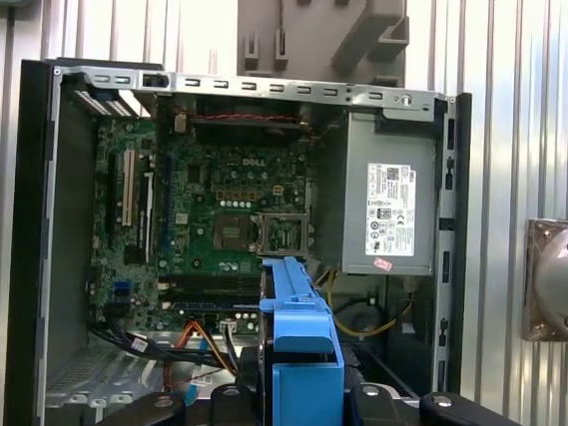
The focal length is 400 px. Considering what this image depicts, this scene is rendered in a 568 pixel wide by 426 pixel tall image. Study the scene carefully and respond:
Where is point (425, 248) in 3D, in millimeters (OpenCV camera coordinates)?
(121, 31, 342)

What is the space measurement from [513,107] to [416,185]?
0.291m

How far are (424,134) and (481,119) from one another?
233 millimetres

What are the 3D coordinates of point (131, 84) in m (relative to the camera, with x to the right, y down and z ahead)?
(-0.117, -0.099, 0.299)

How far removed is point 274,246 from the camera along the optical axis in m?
0.467

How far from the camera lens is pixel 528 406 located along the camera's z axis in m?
0.529

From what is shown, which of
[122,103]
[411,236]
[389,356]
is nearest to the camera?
[411,236]

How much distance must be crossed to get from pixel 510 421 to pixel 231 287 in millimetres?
374

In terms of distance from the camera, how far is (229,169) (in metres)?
0.463

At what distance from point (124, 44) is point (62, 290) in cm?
30.1

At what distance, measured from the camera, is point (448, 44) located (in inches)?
20.48

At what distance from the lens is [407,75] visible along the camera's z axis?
20.17 inches

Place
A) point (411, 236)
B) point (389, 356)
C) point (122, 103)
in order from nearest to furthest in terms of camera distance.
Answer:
point (411, 236)
point (122, 103)
point (389, 356)

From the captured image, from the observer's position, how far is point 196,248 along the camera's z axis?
457 mm

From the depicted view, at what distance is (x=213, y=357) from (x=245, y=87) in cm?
27.3

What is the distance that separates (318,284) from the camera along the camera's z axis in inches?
18.37

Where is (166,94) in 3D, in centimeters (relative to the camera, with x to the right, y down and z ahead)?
(-9.4, -9.5, 31.3)

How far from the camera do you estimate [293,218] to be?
464 millimetres

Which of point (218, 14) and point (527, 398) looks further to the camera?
point (527, 398)

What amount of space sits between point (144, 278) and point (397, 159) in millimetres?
304

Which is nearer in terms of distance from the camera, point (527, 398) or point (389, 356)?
point (389, 356)

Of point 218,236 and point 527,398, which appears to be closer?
point 218,236

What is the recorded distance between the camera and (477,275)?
0.521 metres
